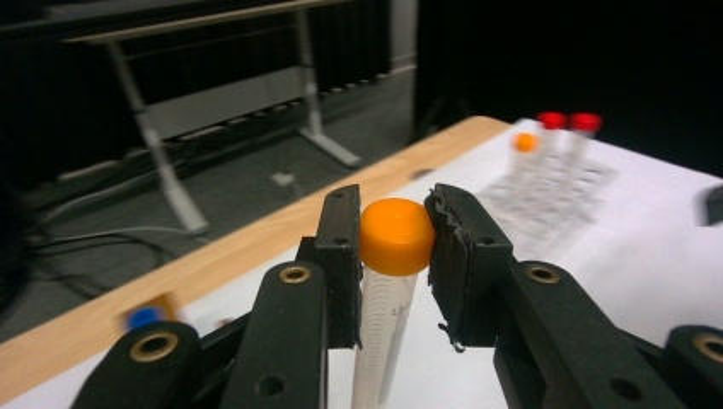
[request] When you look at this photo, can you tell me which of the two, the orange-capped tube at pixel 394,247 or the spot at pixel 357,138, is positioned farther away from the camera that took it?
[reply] the spot at pixel 357,138
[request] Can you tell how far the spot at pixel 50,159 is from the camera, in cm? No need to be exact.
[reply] 171 centimeters
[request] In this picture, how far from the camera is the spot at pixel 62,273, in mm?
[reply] 1290 millimeters
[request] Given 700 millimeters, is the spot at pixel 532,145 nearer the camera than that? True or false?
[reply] true
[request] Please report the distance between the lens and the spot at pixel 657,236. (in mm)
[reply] 412 millimeters
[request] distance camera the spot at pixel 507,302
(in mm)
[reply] 71 millimeters
